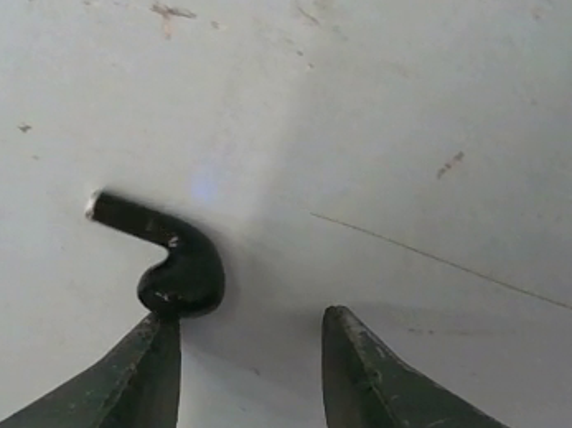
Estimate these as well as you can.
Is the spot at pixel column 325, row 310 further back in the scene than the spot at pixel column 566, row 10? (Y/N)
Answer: Y
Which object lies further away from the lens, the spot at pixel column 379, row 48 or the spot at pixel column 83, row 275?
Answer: The spot at pixel column 83, row 275 is more distant.
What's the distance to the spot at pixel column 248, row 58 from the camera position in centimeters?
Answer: 12.7cm from the camera.
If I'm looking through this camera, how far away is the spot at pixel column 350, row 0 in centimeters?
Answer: 12.2cm or so.
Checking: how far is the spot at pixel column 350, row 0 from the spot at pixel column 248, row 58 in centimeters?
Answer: Roughly 2.0cm.
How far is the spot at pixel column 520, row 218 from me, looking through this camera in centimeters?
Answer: Looks like 14.0cm.
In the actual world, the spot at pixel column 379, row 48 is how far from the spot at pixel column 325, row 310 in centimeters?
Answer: approx 5.3cm
